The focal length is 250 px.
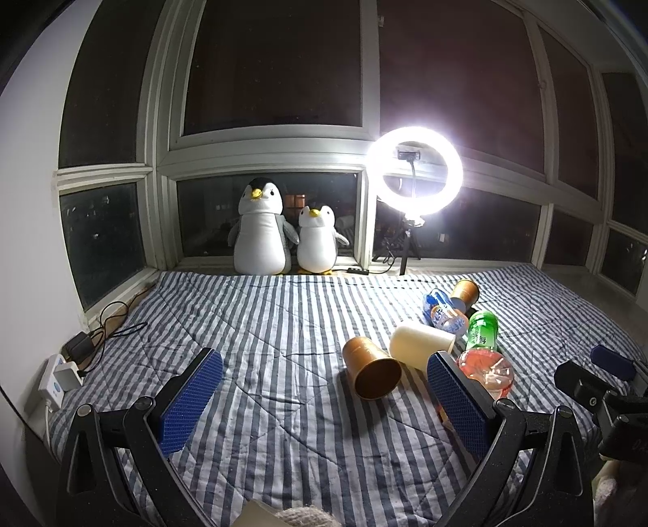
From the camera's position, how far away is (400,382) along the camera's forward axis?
1.158 ft

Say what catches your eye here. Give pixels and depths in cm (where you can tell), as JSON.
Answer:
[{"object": "ring light", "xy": [415, 174]}, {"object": "copper cup", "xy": [370, 373]}, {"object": "striped bedspread", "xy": [263, 324], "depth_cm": 49.4}]

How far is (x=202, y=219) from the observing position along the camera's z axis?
31.49 inches

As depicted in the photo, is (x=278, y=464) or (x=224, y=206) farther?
(x=224, y=206)

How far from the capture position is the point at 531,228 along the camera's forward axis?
2.841 ft

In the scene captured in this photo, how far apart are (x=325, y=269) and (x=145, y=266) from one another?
0.652 meters

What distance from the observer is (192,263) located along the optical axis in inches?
31.91

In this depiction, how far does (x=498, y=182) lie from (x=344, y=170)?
603mm

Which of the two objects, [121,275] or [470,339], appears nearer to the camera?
[470,339]

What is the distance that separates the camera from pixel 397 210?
0.711 m

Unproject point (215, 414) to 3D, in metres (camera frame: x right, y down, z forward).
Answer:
(-0.150, 0.188, 0.279)

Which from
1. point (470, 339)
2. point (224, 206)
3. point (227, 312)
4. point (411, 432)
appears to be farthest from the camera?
point (224, 206)

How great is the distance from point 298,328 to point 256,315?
0.339ft

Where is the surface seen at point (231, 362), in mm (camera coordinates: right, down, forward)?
(-159, 145, 381)

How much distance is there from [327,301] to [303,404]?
30.7 cm

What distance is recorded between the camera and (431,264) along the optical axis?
860 millimetres

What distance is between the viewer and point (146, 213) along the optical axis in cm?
66.7

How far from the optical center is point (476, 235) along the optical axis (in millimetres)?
869
